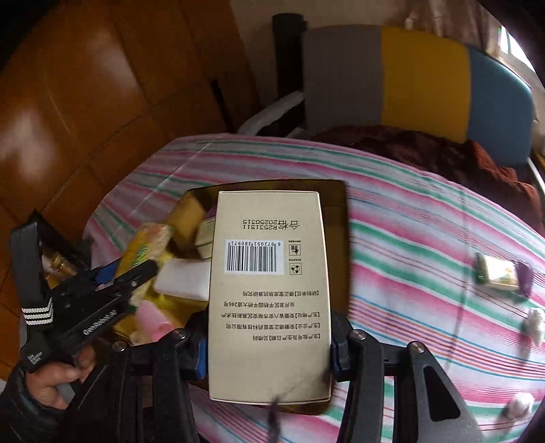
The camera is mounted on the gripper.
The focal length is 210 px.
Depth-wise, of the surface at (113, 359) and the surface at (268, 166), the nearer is the surface at (113, 359).
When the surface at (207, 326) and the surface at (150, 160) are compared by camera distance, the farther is the surface at (150, 160).
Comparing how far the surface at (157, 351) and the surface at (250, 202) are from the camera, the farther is the surface at (250, 202).
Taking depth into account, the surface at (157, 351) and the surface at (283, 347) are 5.0 cm apart.
